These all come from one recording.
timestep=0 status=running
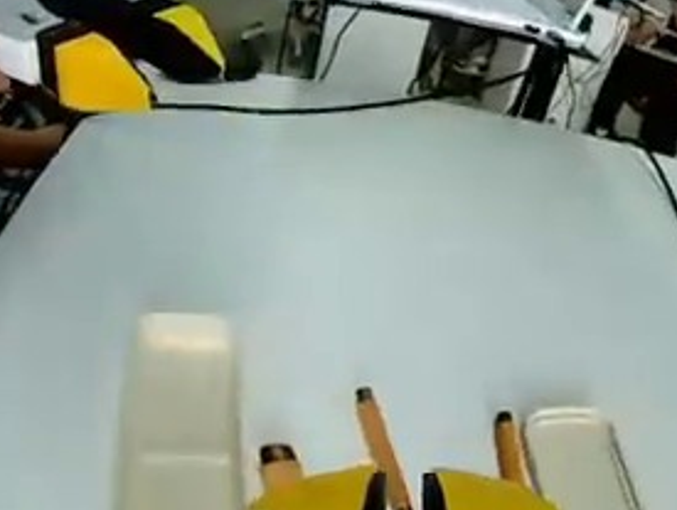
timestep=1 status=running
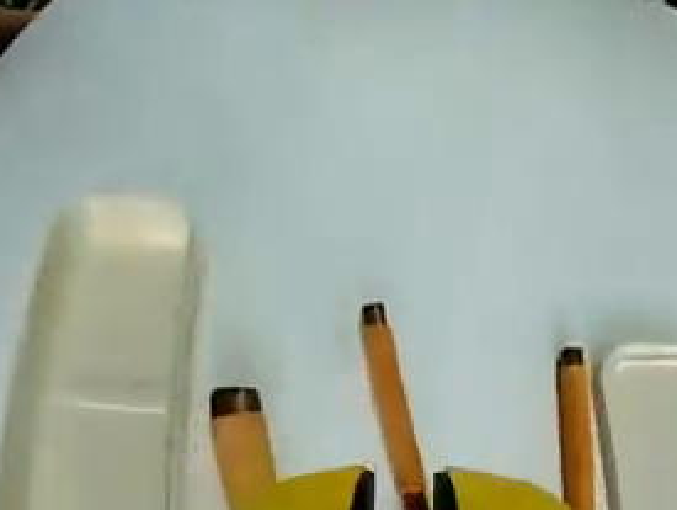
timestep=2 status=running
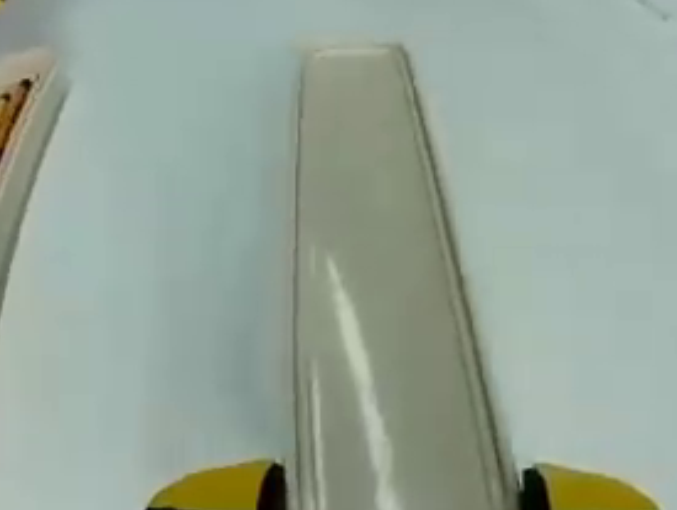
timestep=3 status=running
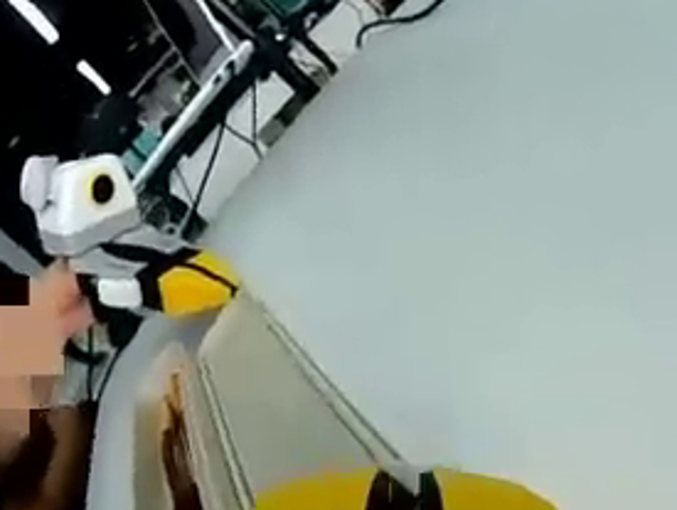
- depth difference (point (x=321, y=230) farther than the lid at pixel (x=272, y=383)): 86 mm
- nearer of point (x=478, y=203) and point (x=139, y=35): Point (x=478, y=203)
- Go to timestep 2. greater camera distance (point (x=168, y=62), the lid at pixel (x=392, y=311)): Point (x=168, y=62)
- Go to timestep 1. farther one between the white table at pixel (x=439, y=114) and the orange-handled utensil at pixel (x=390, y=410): The white table
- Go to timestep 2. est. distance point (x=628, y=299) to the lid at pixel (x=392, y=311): 84 mm
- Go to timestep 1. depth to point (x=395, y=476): 142 mm
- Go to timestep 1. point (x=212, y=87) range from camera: 237 mm
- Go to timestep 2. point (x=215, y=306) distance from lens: 163 mm
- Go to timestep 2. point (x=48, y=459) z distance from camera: 131 mm
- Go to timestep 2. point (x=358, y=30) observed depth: 265 mm
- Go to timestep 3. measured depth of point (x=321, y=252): 291 mm
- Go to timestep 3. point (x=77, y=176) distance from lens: 349 mm
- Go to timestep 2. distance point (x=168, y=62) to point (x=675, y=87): 280 mm
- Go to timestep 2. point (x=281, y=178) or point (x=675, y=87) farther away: Point (x=675, y=87)
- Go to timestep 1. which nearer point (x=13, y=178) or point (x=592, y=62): Point (x=13, y=178)
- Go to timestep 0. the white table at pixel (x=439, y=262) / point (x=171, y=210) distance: 178 mm
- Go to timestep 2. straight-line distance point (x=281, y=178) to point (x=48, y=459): 129 mm
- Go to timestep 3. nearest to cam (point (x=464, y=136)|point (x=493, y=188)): Point (x=493, y=188)
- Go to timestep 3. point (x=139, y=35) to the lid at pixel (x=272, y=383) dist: 5390 mm
